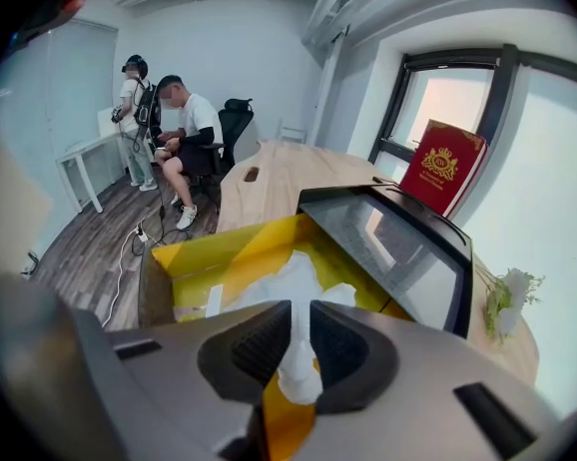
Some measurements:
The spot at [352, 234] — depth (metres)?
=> 0.150 metres
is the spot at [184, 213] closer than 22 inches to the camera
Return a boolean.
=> false
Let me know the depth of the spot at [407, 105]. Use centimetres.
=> 80.9 centimetres
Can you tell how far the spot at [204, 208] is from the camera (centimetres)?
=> 143.5 centimetres
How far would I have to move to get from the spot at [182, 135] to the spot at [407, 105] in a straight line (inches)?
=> 80.0 inches
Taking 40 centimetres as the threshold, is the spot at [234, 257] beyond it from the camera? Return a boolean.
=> false
